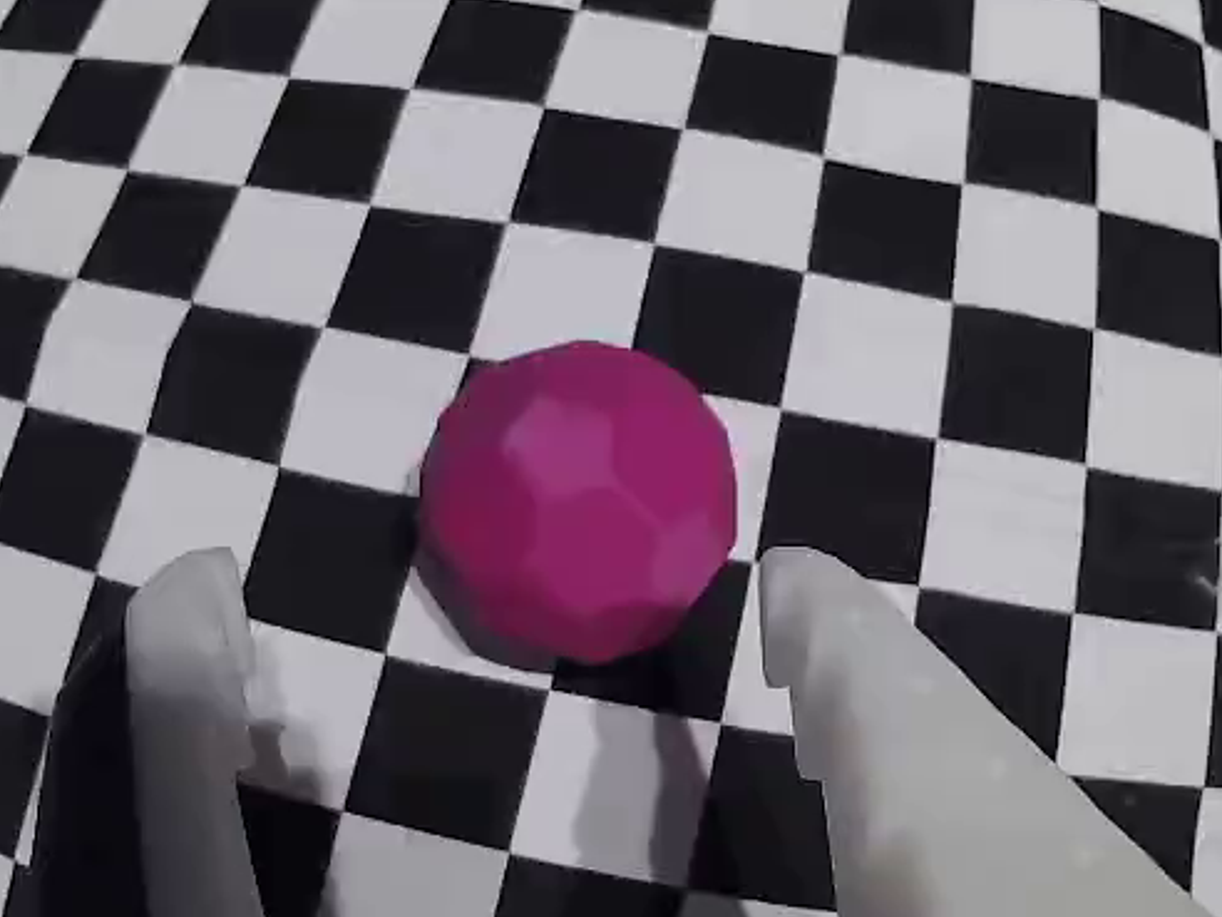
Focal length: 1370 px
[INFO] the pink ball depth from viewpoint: 0.13 m
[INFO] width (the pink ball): 0.03 m
